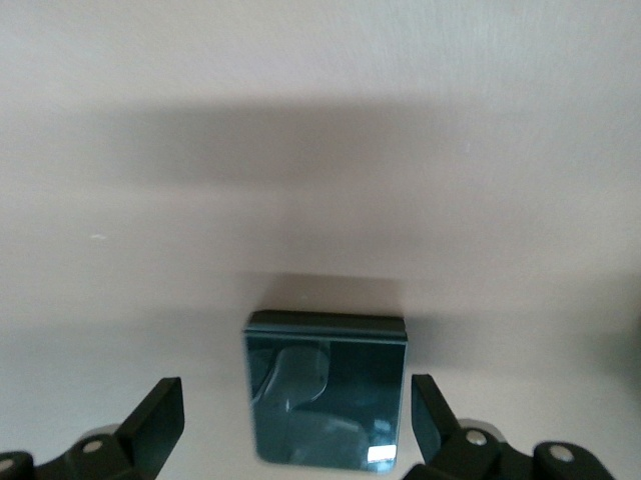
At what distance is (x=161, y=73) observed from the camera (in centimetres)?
14.8

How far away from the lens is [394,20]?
13.3cm

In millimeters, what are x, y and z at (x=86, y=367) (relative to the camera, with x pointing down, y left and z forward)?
(68, 128, 208)

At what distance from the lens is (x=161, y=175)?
163 mm

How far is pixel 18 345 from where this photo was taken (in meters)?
0.21

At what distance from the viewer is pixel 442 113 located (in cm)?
14.3

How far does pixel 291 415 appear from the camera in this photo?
0.610 ft

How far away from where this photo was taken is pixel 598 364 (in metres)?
0.17

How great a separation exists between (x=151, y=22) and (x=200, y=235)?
84 mm

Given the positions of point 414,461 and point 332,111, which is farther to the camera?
point 414,461

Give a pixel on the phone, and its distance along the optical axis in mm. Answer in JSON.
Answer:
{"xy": [326, 390], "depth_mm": 178}

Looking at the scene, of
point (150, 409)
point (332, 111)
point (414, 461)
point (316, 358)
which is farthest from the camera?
point (414, 461)

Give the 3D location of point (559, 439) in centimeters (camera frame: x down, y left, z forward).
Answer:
(10.0, -11.9, 19.3)

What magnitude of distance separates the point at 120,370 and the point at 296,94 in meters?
0.17

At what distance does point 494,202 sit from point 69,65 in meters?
0.17

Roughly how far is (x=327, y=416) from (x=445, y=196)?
0.380 feet

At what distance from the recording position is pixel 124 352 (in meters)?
0.20

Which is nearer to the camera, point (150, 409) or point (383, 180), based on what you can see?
point (150, 409)
